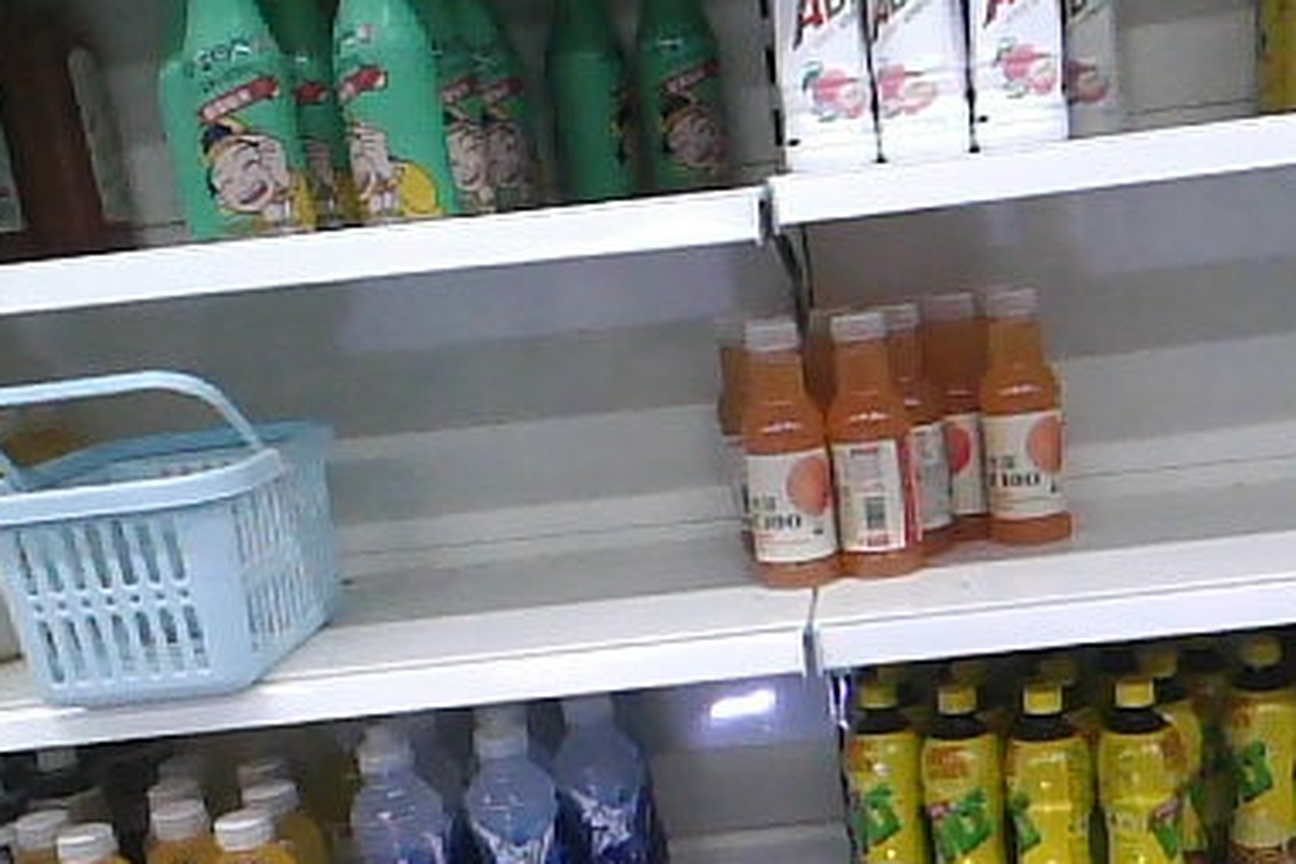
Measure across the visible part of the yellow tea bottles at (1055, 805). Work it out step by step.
Real size: about 6.6 cm
Edge pixels: (1007, 809), (1095, 803)
Size in pixels = sqrt((1095 - 1007)^2 + (809 - 803)^2) = 88 px
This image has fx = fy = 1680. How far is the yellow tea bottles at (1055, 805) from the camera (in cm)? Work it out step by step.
Distance from the camera = focal length * real size / size in pixels = 1680 * 6.6 / 88 = 126.0 cm
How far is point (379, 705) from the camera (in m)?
1.171
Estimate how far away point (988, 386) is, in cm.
129.9
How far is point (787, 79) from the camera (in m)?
1.128
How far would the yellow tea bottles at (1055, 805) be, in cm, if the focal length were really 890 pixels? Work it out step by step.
Distance from the camera = focal length * real size / size in pixels = 890 * 6.6 / 88 = 66.8 cm
